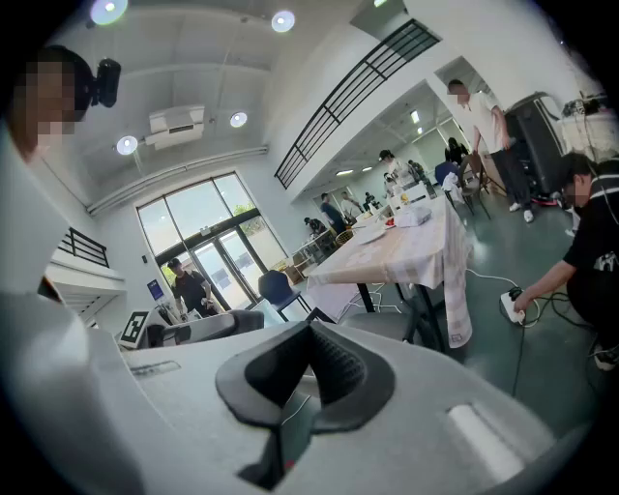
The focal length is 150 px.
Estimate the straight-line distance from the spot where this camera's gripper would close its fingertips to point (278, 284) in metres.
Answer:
1.926

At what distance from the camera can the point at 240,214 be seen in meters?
4.416

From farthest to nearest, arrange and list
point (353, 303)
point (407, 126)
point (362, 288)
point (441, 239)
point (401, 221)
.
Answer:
point (407, 126) > point (353, 303) > point (362, 288) > point (401, 221) > point (441, 239)

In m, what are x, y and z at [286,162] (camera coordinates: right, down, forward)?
(-0.854, -3.007, 4.700)

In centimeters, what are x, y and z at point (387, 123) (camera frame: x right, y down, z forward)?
(197.6, -322.8, 283.5)

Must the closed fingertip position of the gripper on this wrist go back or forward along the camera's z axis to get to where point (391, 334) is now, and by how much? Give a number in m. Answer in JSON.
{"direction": "forward", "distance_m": 0.379}

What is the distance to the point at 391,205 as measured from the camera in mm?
1244

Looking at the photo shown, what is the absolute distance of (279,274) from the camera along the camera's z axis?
1.980 m

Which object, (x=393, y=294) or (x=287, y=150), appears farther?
(x=287, y=150)

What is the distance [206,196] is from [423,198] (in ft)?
17.470

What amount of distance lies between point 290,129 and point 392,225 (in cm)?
491.6

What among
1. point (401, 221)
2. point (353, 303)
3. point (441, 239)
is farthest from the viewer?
point (353, 303)

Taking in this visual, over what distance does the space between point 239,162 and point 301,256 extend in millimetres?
4102

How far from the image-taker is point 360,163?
191.50 inches

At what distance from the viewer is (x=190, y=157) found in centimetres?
324.5

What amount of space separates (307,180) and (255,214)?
6.702 ft

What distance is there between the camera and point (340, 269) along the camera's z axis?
0.641 m

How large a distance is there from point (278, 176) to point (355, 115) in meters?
3.546

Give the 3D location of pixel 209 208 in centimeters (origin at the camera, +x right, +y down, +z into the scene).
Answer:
(-315.8, -123.0, 392.9)

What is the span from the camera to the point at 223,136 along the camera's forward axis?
3.887 meters

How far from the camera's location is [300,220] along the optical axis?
527.7 centimetres

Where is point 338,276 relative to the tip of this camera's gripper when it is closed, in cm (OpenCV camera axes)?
(13.1, 7.6, 54.8)

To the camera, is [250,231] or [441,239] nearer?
[441,239]

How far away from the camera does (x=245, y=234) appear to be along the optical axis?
434.8 centimetres

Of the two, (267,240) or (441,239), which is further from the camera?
(267,240)

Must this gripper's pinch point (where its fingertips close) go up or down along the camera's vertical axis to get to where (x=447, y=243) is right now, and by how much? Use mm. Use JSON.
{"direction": "up", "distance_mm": 66}

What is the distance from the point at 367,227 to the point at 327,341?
1.181m
